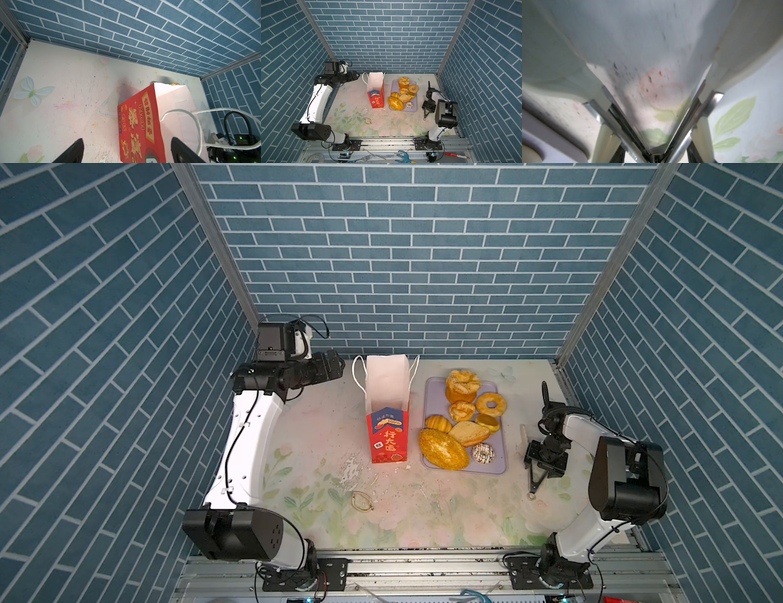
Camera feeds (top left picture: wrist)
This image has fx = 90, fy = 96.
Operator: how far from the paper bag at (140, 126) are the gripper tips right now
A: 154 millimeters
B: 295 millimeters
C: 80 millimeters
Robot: A
